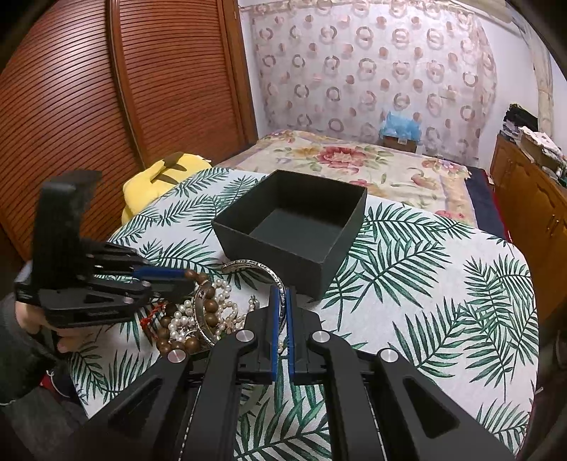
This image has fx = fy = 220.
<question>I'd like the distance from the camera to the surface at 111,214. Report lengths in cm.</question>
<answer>Close to 72.7 centimeters.</answer>
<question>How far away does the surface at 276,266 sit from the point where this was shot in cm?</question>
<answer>I'd say 20.2 centimeters.</answer>
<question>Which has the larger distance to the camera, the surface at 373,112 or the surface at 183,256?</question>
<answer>The surface at 373,112, by depth.</answer>
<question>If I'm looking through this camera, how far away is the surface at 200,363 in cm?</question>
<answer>Looks like 6.8 centimeters.</answer>
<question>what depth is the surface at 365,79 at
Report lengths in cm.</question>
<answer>It's roughly 143.7 centimeters from the lens.</answer>
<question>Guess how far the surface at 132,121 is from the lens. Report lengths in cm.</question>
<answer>Roughly 64.9 centimeters.</answer>
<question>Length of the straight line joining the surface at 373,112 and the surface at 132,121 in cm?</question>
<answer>Best guess: 186.9 centimeters.</answer>
